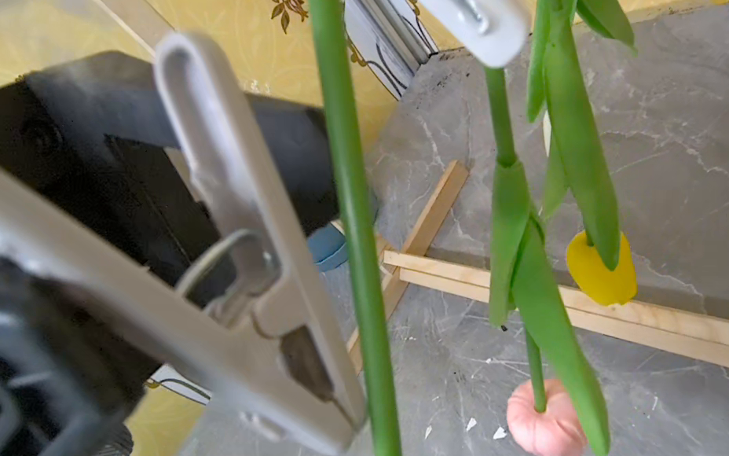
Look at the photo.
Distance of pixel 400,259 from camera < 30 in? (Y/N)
Y
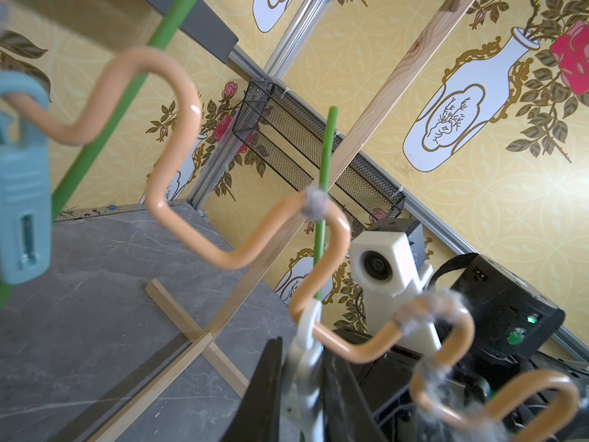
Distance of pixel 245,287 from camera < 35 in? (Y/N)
Y
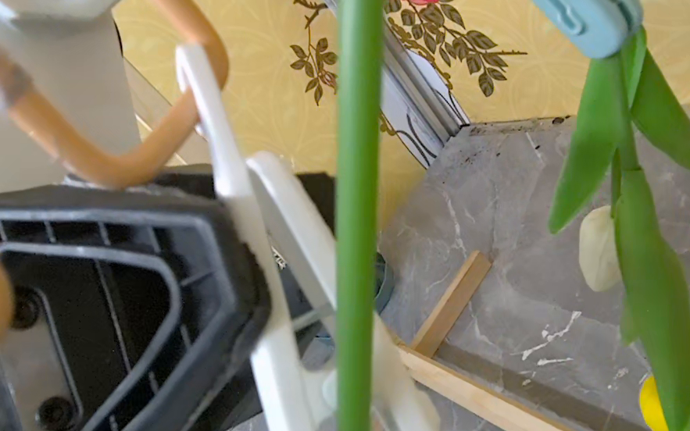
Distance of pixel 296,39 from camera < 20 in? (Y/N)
N
